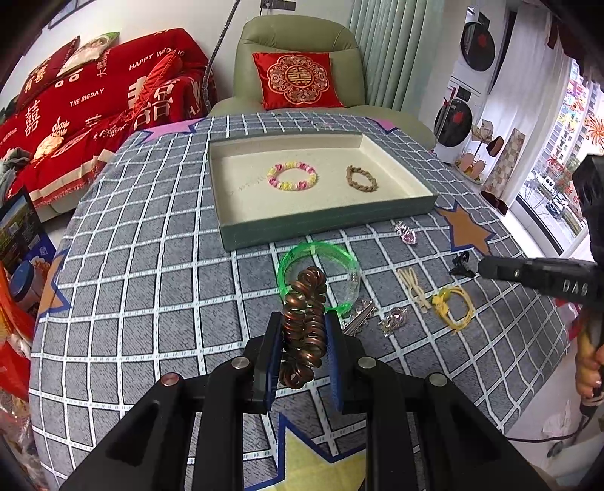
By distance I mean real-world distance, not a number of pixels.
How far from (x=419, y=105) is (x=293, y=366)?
54.35 inches

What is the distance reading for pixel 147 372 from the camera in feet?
0.44

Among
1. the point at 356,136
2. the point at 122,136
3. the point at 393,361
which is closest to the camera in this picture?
the point at 393,361

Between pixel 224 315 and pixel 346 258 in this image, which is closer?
pixel 224 315

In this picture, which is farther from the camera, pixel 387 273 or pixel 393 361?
pixel 387 273

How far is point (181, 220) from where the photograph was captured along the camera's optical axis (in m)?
0.24

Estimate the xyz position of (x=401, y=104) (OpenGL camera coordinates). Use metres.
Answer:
(0.538, 0.851, -1.003)

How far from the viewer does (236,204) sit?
260 mm

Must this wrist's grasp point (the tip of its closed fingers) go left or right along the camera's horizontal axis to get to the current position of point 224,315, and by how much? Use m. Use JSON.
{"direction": "left", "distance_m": 0.065}

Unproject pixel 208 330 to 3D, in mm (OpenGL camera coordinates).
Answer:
(-76, -57, -168)

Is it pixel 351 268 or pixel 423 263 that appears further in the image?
pixel 423 263

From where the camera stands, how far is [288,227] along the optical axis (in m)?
0.22

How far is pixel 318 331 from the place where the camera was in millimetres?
101

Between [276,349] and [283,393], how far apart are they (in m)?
0.09

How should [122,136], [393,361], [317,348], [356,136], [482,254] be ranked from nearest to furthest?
[317,348]
[393,361]
[482,254]
[356,136]
[122,136]

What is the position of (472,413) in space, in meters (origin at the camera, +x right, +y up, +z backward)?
(0.049, -0.045, -0.043)

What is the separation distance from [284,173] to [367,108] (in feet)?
3.39

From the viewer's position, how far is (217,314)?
177 millimetres

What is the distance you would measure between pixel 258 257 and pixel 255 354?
5.71 inches

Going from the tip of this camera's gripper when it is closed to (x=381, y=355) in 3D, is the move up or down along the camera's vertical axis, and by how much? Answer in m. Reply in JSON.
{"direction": "down", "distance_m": 0.044}

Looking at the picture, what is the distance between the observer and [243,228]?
20.2cm

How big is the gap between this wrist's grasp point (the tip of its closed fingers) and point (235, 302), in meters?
0.08

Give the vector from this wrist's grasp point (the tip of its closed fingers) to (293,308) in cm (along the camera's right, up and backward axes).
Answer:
(-0.5, 1.1, 2.2)

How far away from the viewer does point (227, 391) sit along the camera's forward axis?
0.194 ft

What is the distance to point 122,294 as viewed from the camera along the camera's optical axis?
172 mm

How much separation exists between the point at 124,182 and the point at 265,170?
0.24 m

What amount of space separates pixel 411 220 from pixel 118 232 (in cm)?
37.8
